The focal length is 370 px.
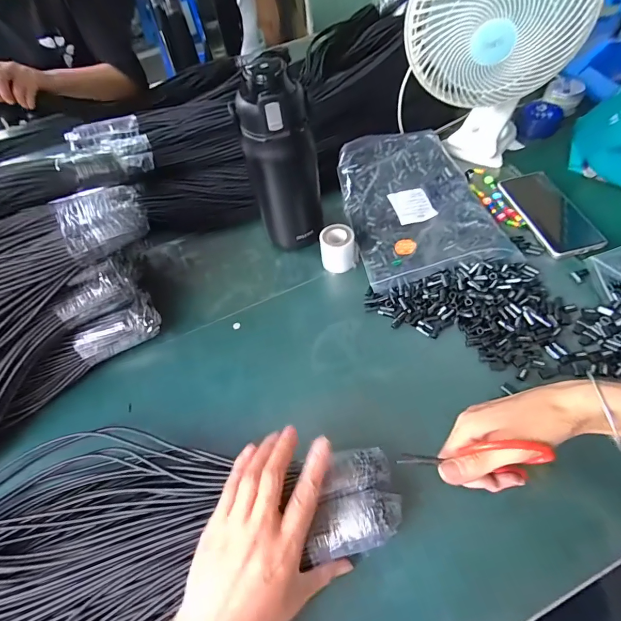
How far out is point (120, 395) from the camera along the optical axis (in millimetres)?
455

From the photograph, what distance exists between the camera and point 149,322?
1.537 feet

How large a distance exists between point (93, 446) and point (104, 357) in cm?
11.7

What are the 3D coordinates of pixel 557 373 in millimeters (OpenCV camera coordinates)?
(274, 70, 411)

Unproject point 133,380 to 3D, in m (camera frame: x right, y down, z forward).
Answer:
(-0.222, 0.088, 0.465)

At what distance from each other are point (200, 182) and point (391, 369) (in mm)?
422

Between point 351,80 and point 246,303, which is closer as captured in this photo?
point 246,303

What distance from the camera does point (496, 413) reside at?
1.002 feet

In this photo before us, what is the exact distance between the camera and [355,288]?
1.653 feet

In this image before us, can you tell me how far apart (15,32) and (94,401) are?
0.851 metres

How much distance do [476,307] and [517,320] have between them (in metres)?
0.049

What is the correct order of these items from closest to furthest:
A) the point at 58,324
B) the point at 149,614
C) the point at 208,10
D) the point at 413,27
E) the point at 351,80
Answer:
the point at 149,614 → the point at 58,324 → the point at 413,27 → the point at 351,80 → the point at 208,10

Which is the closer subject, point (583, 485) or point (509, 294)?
point (583, 485)

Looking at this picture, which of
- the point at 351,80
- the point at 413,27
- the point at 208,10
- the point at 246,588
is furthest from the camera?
the point at 208,10

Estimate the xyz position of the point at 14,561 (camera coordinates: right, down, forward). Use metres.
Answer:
(-0.268, 0.227, 0.335)

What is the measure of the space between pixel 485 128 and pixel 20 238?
0.684 meters

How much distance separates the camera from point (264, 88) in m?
0.388

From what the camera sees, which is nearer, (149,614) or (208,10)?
(149,614)

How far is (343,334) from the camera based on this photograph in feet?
1.526

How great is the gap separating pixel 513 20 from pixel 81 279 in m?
0.582

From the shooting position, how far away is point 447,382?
41.6 centimetres

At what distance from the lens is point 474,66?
46.6 cm

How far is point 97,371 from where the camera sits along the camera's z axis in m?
0.478
